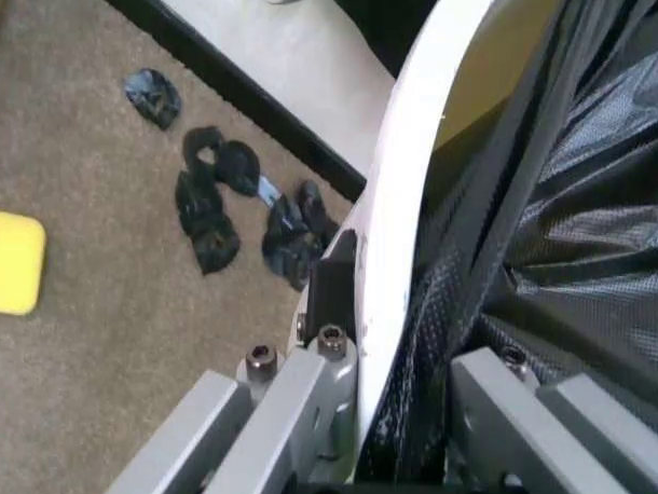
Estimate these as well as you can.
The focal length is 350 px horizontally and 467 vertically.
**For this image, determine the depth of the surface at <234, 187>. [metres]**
In camera coordinates, the surface at <234, 187> has a depth of 0.488 metres.

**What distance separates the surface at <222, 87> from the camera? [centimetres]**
Looking through the camera, the surface at <222, 87> is about 47.8 centimetres away.

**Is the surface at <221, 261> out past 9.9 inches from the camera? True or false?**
true

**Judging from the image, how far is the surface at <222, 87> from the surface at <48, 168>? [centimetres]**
Straight-line distance, the surface at <222, 87> to the surface at <48, 168>: 21.2 centimetres.

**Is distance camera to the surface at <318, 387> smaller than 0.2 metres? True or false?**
true

